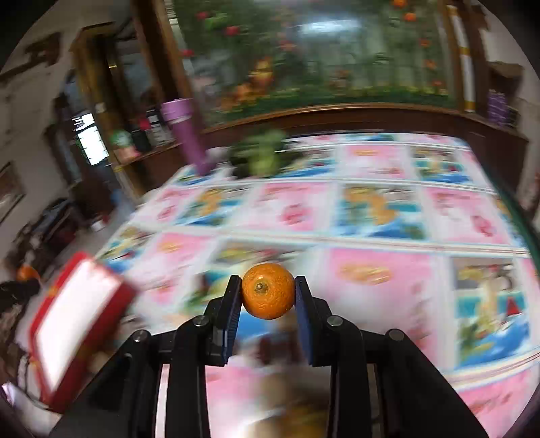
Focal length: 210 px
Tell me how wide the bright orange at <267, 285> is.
~2.8 cm.
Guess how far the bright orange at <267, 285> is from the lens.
~10.3 cm.
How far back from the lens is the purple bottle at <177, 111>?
~40.9 cm.
